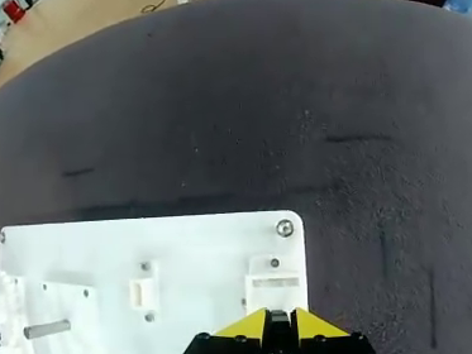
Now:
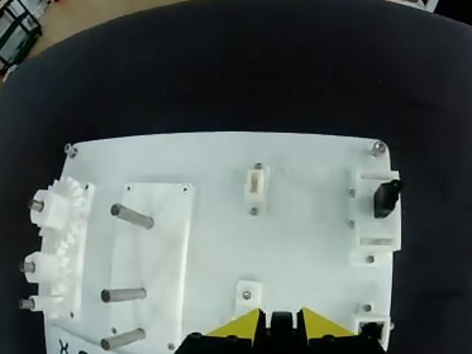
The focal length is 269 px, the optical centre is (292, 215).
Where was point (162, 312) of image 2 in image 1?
out of view
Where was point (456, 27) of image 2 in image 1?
[412, 13]
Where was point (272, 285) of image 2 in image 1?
out of view
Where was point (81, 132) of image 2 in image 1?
[8, 212]
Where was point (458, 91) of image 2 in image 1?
[414, 106]
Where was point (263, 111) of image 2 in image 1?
[153, 185]
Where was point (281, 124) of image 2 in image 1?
[172, 200]
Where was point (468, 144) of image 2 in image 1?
[426, 185]
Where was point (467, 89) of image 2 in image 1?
[427, 99]
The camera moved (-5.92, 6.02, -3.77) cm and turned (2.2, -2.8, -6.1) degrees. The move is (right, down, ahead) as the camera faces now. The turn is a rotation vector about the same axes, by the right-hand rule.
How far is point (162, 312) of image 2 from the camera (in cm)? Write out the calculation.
Match in image 1: out of view, so can't triangulate
Depth ~ 15.8 cm
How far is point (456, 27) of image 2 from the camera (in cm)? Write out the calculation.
Match in image 1: (412, 13)
Lens distortion: too large to triangulate
Depth ~ 23.7 cm
